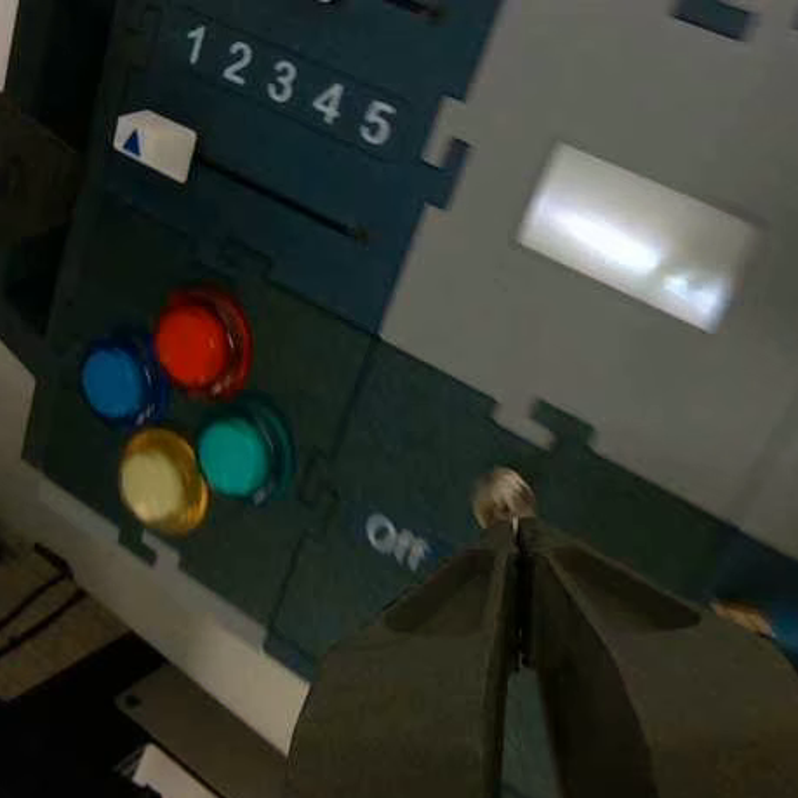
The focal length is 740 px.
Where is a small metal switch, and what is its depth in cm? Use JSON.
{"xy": [503, 498], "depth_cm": 18.9}
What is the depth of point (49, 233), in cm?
22.8
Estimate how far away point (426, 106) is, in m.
0.177
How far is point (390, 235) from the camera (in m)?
0.187
